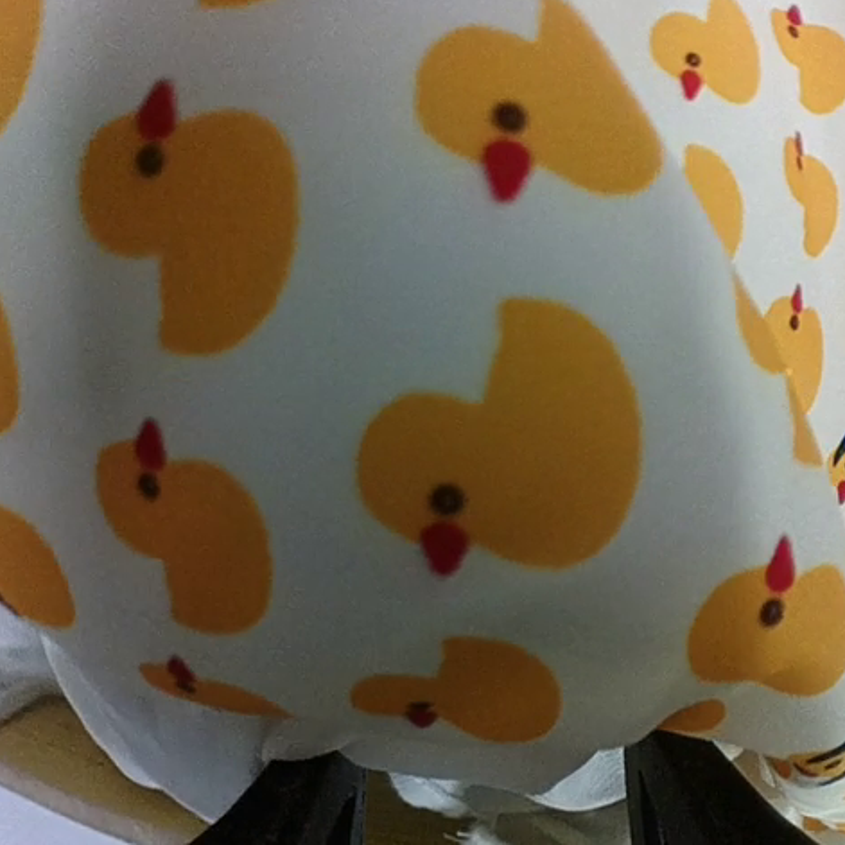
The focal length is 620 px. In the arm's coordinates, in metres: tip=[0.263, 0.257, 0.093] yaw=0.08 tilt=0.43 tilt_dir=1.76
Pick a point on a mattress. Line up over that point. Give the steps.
Mattress: at (472, 343)
Going straight down, the gripper lands at: (496, 724)
Error right in the picture ~ 0.000 m
Error up in the picture ~ 0.059 m
Picture right, in the arm's axes = (cos(yaw), sin(yaw)) = (cos(0.08), sin(0.08)) = (0.997, 0.080)
Picture up, in the arm's axes = (-sin(yaw), cos(yaw)) = (-0.080, 0.997)
Move = error right * picture right + error up * picture up = 0.000 * (0.997, 0.080) + 0.059 * (-0.080, 0.997) = (-0.005, 0.059) m
Target = tip + move = (0.263, 0.257) + (-0.005, 0.059) = (0.258, 0.316) m
Distance to move = sqrt((-0.005)**2 + 0.059**2) = 0.059 m
Lined up before the move (within 0.02 m)? 0.059 >= 0.02, so no
